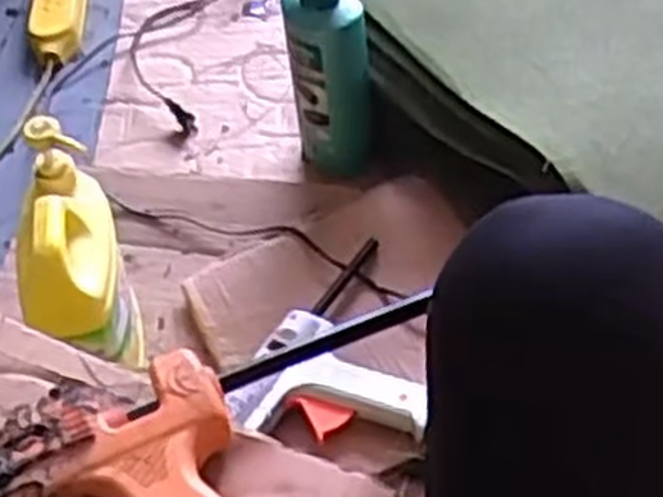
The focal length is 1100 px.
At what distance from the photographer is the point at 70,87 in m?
1.25

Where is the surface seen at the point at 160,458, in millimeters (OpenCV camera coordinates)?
(-78, 96, 500)

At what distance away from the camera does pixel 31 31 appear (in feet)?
4.25

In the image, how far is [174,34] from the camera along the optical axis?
1.31 m

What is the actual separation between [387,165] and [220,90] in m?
0.23

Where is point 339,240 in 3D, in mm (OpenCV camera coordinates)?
(7, -8, 1037)

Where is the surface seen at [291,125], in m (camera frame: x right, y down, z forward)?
(-0.043, -0.131, 1.187)

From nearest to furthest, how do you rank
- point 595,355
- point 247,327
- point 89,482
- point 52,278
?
point 595,355 < point 89,482 < point 52,278 < point 247,327

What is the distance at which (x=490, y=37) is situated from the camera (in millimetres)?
1041

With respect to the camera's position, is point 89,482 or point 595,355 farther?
point 89,482

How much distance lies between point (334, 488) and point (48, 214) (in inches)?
15.52

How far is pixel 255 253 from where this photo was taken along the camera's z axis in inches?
41.04

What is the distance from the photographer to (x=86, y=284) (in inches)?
32.35

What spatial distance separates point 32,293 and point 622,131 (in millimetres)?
496

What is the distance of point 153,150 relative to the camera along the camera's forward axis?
1178 millimetres

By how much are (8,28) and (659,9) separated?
0.76 m

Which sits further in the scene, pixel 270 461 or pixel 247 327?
pixel 247 327

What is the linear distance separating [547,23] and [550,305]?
2.195 feet

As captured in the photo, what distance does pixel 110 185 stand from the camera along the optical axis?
1.12 meters

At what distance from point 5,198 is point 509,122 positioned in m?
0.53

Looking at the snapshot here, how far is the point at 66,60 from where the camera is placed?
1294mm

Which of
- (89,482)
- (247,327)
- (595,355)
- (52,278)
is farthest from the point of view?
(247,327)
